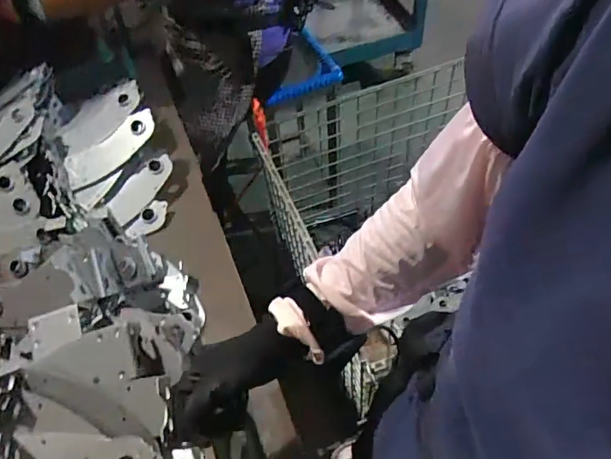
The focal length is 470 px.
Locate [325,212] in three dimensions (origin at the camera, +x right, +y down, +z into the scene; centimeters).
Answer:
(5.7, -5.1, 138.1)

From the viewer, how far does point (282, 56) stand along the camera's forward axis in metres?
1.149

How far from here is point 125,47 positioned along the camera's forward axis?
104.9 cm

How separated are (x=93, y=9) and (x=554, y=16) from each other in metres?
0.878

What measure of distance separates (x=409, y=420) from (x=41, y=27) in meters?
0.936

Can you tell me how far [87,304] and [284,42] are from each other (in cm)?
80.8

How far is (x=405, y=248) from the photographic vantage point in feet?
1.403

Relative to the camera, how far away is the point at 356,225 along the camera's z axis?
147.2 centimetres

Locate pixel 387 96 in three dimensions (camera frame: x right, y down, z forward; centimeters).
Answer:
(19.3, -31.0, 110.9)

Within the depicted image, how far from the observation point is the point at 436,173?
37.3cm

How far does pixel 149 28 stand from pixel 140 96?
312 millimetres

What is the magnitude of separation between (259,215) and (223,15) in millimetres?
772

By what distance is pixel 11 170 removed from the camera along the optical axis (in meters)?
0.732

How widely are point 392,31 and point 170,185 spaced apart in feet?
4.685

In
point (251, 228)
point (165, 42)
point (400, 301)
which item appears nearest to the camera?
point (400, 301)

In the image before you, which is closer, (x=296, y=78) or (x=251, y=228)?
(x=296, y=78)

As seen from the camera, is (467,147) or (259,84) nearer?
(467,147)

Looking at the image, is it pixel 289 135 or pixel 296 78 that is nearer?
pixel 289 135

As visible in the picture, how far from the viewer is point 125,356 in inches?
20.28

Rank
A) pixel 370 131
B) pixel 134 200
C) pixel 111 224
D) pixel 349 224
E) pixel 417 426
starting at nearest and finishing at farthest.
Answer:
pixel 417 426 → pixel 111 224 → pixel 134 200 → pixel 370 131 → pixel 349 224

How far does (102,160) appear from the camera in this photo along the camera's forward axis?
782mm

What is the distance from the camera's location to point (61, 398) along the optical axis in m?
0.491

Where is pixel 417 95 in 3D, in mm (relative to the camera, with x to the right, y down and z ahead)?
(270, -322, 1142)
